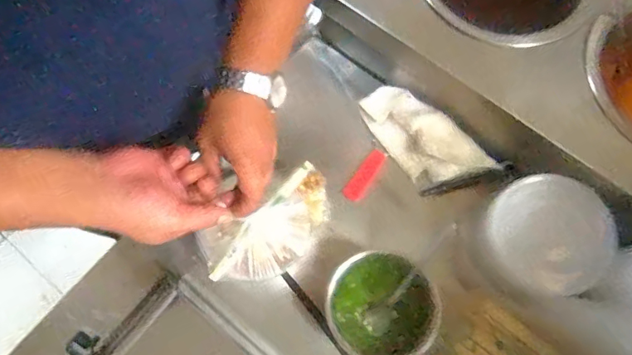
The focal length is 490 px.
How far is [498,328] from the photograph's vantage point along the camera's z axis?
23.28 inches

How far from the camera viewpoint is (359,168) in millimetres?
707

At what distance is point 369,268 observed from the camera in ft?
2.13

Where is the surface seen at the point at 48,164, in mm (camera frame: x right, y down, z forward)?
(-215, -10, 390)

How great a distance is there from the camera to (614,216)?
1.849 feet

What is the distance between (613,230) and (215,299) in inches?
19.86

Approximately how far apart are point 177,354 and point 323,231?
0.25 meters

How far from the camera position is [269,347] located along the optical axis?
66.4cm

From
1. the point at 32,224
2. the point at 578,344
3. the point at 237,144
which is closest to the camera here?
the point at 32,224

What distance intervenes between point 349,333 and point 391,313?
0.193ft

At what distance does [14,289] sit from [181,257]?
1118 millimetres

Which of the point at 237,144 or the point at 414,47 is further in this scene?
the point at 414,47

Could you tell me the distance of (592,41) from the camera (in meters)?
0.60

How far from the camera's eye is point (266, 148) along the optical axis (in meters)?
0.47

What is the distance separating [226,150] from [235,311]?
29.8 cm

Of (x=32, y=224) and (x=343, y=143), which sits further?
(x=343, y=143)

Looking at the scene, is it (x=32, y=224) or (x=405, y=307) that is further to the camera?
(x=405, y=307)

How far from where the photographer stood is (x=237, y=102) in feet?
1.52

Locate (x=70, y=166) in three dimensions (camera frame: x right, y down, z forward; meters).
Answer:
(-0.200, -0.009, 0.396)

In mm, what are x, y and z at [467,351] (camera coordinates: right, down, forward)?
(182, 209, 583)

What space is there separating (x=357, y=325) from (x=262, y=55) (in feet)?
1.18

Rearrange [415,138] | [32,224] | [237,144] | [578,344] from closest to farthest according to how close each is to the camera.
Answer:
[32,224]
[237,144]
[578,344]
[415,138]

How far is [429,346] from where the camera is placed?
1.882ft
